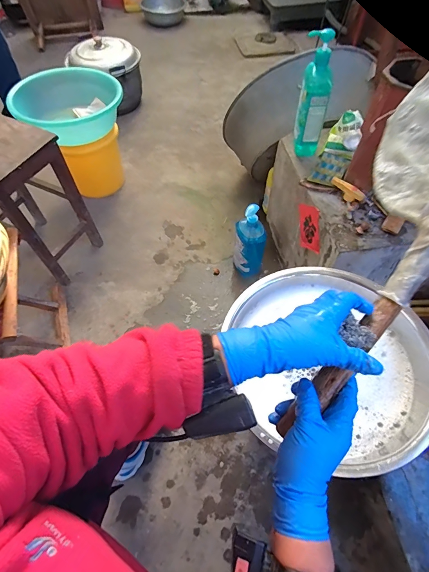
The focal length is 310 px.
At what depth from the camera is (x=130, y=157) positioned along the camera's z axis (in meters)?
1.428

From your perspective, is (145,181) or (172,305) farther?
(145,181)

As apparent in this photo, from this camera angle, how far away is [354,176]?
31.00 inches

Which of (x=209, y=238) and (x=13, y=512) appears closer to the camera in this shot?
(x=13, y=512)

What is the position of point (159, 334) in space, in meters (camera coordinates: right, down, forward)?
(-0.055, 0.048, 0.307)

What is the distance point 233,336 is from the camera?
31.8cm

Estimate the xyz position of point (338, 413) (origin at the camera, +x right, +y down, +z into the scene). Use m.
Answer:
(0.140, 0.144, 0.348)

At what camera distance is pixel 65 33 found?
2.001 m

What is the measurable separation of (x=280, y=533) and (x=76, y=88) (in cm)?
141.7

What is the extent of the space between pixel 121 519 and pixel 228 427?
648mm

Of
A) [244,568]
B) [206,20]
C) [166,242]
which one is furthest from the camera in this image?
[206,20]

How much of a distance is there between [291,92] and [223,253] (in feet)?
1.813

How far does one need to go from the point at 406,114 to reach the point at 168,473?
0.916m

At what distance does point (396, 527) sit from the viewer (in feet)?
2.077

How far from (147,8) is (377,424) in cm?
280.9

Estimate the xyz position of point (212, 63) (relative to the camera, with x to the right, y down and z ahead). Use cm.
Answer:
(-1.4, -139.9, 194.3)

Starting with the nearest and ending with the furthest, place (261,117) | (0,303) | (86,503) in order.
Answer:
(86,503)
(0,303)
(261,117)

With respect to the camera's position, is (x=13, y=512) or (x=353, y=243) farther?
(x=353, y=243)

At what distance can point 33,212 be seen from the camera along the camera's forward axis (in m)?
1.164

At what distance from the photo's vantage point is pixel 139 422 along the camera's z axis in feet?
0.973

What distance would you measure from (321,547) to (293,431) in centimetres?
10.1

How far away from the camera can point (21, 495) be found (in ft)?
0.747

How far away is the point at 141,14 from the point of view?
2.169 m
